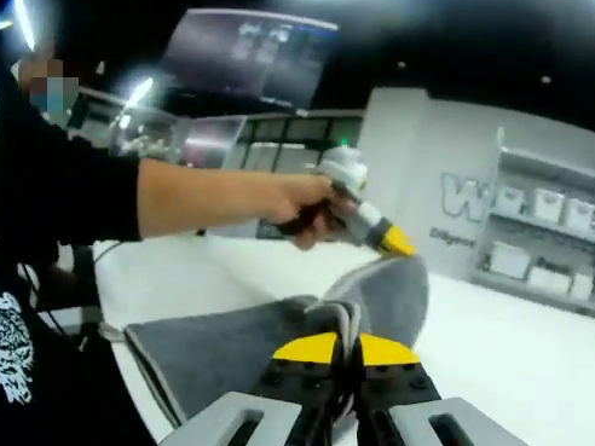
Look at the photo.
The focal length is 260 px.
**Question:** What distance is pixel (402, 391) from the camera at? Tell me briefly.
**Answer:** About 2.5 inches from the camera.

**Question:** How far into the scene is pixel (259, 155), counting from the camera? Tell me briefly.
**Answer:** Around 192.7 inches.

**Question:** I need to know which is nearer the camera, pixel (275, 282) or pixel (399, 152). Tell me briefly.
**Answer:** Pixel (275, 282).

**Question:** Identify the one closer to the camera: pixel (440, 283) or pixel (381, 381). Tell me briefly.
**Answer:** Pixel (381, 381), by the look of it.

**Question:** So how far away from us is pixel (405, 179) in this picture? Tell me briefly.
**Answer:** Maybe 108.5 inches.

